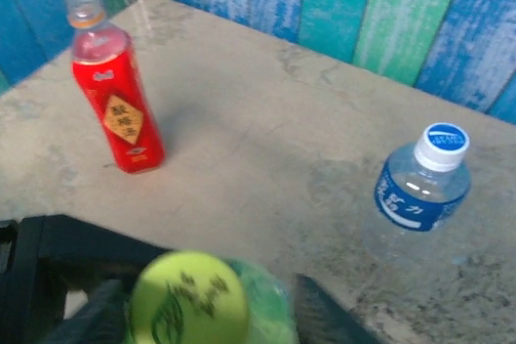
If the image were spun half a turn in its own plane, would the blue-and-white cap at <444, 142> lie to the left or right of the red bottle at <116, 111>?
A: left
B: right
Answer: A
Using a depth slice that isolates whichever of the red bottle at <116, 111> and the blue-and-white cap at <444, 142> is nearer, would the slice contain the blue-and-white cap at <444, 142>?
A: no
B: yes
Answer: B
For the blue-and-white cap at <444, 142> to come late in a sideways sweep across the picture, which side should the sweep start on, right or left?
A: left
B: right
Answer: A
